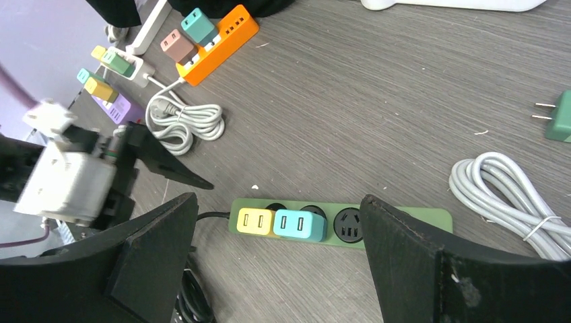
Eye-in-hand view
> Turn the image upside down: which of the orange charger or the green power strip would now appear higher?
the green power strip
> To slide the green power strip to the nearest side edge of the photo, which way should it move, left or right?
right
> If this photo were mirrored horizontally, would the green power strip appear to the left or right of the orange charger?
left
